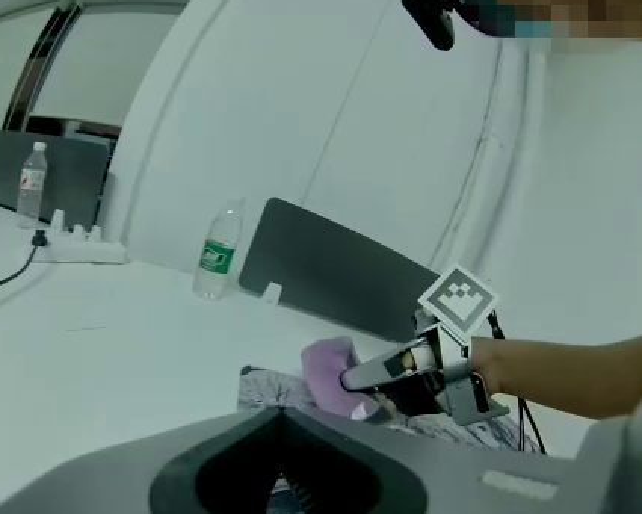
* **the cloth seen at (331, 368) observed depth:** 25.2 centimetres.
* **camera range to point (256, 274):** 54.4 centimetres.
